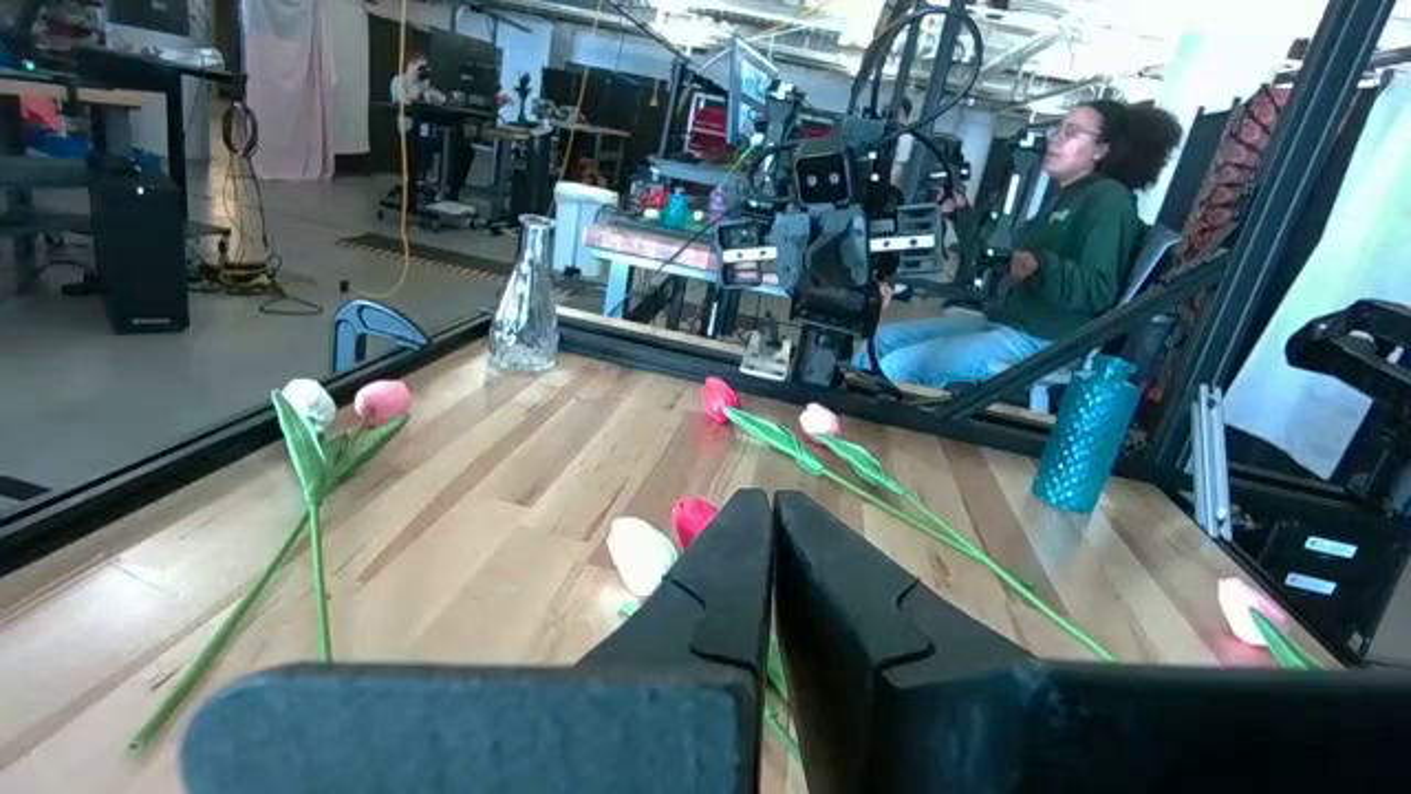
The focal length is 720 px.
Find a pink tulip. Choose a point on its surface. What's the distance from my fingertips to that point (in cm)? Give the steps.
Where the fingertips would meet: pixel (776, 528), depth ~ 11.0 cm
Pink tulip: pixel (384, 398), depth ~ 52.4 cm
Forward = object depth - fingertip depth = 52.4 - 11.0 = 41.4 cm
Right of the fingertips ~ -25.0 cm
Down from the fingertips ~ -2.3 cm
Straight-line distance = sqrt(forward**2 + right**2 + down**2) = sqrt(41.4**2 + (-25.0)**2 + (-2.3)**2) = 48.4 cm
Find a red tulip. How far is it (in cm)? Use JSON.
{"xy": [717, 395], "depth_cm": 67.2}
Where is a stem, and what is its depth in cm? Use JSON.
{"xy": [188, 682], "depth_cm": 28.7}
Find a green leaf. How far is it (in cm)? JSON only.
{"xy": [300, 440], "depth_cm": 42.0}
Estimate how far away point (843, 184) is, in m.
0.577
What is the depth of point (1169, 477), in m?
0.719
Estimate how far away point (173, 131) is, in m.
3.136
